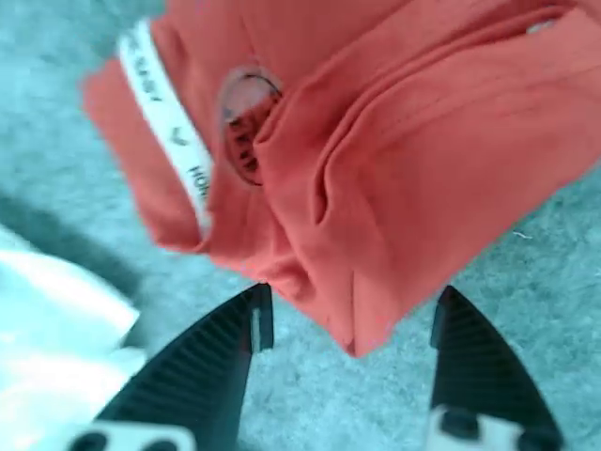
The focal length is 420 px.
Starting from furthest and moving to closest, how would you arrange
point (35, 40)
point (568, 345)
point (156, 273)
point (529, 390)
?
1. point (568, 345)
2. point (156, 273)
3. point (35, 40)
4. point (529, 390)

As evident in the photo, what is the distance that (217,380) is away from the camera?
0.302 ft

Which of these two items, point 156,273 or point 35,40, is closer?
point 35,40

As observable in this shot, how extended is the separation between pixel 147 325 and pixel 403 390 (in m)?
0.115

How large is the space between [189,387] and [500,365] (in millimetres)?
67

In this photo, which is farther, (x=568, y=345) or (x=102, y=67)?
(x=568, y=345)

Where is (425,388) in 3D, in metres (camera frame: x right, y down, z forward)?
(0.057, 0.073, 0.193)

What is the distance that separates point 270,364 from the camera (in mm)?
183

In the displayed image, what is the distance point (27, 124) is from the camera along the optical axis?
138mm

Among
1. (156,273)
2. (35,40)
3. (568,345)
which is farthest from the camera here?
(568,345)

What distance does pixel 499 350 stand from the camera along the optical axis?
9.7 centimetres

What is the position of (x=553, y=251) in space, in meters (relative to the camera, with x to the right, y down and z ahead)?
(0.098, 0.010, 0.165)

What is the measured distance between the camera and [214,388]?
90 millimetres

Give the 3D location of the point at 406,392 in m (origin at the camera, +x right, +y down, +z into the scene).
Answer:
(0.049, 0.075, 0.193)

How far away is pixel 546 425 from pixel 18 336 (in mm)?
151

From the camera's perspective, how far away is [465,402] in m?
0.083

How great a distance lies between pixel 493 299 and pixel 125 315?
0.470 ft

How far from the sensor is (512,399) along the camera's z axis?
8.2 cm

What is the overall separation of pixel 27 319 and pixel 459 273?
0.517ft

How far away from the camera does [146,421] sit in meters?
0.077

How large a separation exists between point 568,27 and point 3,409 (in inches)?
8.36

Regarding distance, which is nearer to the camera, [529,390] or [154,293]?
[529,390]

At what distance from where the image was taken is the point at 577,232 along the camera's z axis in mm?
162
